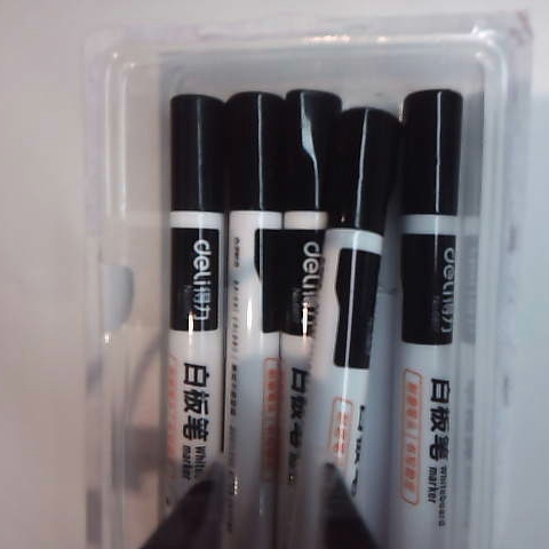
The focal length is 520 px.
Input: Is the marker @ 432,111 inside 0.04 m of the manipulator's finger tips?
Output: no
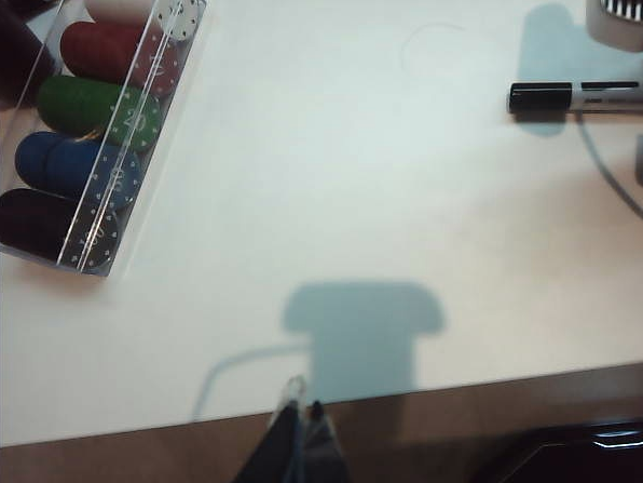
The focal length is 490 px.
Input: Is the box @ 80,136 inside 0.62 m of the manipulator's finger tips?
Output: yes
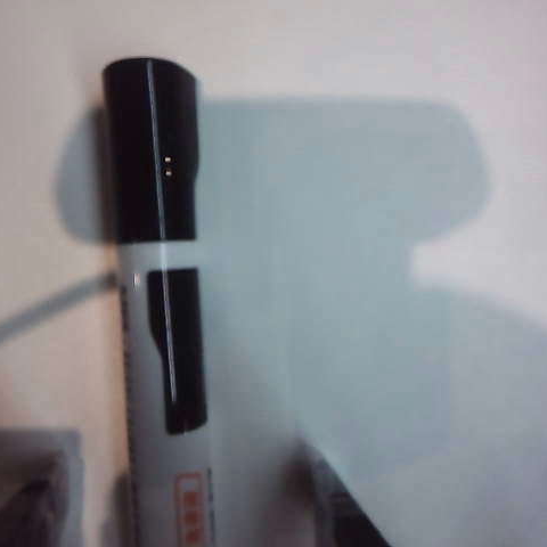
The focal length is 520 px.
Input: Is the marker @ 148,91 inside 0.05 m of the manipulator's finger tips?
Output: no
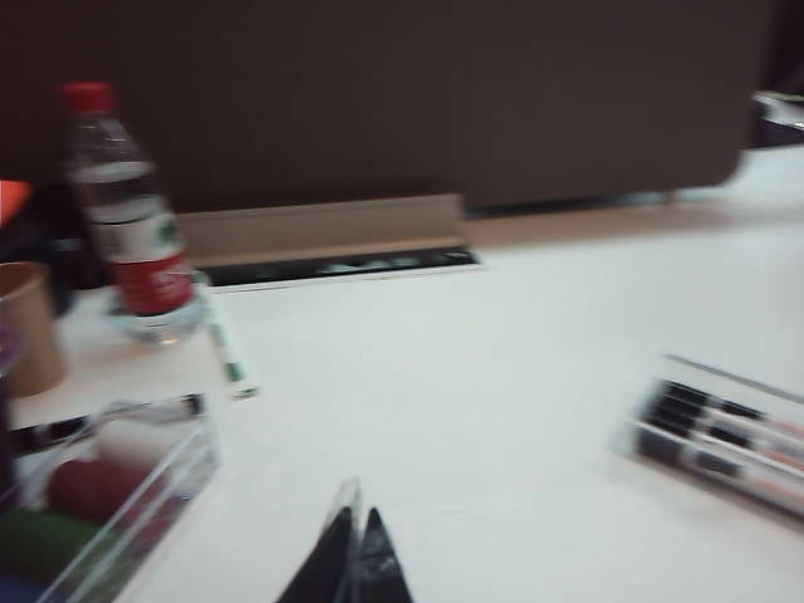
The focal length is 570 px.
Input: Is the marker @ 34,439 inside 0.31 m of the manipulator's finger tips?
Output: no
